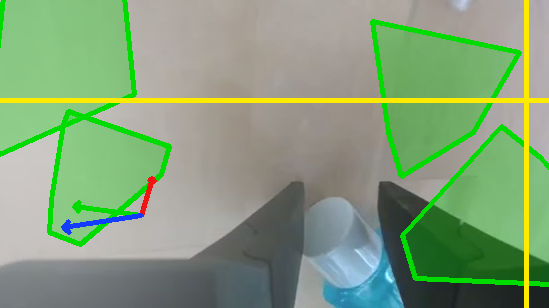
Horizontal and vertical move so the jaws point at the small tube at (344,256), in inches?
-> Right by 0.0 inches / down by 0.5 inches
